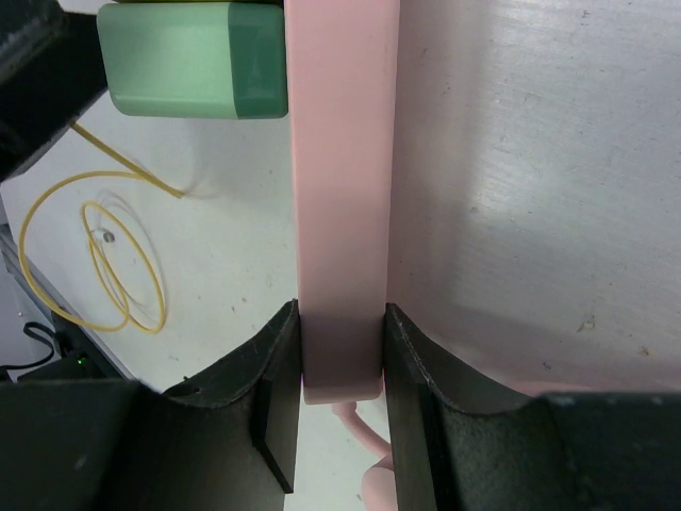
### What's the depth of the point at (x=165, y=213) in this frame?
about 258 millimetres

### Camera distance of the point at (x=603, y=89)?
about 98 millimetres

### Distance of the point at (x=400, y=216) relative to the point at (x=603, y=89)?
about 70 millimetres

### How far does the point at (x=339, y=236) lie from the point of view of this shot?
about 116 millimetres

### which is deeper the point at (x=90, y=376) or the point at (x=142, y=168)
the point at (x=90, y=376)

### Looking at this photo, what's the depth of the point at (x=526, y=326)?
about 130 millimetres

